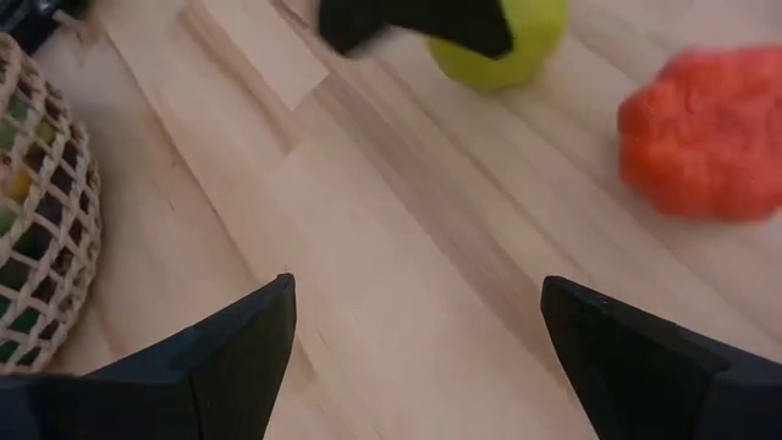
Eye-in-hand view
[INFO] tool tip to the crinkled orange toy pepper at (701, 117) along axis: 0.067 m.
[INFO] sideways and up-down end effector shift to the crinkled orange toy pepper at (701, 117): Right: 0.116 m, up: 0.040 m.
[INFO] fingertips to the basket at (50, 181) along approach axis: 0.178 m.
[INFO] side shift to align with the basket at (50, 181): Left: 0.253 m.
